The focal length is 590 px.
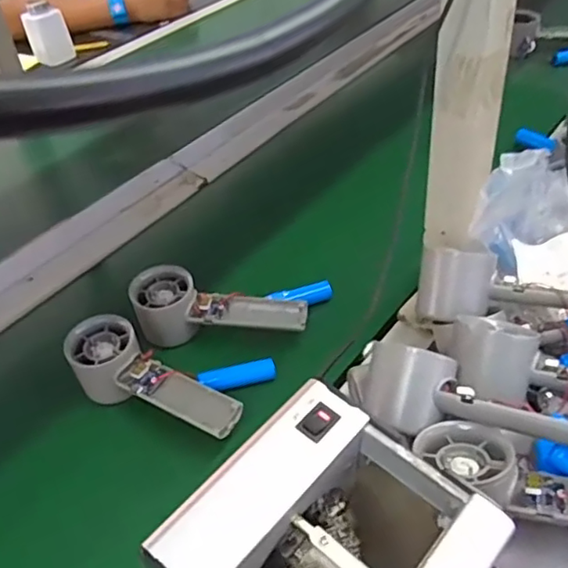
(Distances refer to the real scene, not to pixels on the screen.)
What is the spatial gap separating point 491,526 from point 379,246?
0.36m

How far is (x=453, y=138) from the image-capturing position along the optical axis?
450mm

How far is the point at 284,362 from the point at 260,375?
3.4 centimetres

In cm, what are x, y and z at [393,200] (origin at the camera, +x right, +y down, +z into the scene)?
(11.5, -8.7, 61.8)

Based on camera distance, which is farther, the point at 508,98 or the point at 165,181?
the point at 508,98

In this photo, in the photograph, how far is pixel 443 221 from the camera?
0.50 meters

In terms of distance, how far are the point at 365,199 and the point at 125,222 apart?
0.27m

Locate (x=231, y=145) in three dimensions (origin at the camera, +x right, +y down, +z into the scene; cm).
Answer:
(-6.8, -18.2, 77.4)

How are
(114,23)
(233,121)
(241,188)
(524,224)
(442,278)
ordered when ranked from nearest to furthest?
(442,278), (524,224), (241,188), (233,121), (114,23)

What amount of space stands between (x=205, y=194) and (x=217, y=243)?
0.08 m

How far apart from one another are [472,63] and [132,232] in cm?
40.5

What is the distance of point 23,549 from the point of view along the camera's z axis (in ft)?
1.52

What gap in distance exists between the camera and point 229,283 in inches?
25.32

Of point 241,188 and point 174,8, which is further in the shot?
point 174,8

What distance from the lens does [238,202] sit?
2.239ft

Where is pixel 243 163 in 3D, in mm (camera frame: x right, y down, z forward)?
(-51, -152, 738)

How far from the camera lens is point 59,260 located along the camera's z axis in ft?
2.10

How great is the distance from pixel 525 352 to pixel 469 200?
138mm

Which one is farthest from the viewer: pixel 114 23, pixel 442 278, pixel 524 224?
pixel 114 23

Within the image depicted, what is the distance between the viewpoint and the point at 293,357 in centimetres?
53.7

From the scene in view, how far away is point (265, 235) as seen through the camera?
0.66 metres

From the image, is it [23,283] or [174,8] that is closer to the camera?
[23,283]

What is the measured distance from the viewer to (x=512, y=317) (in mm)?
486
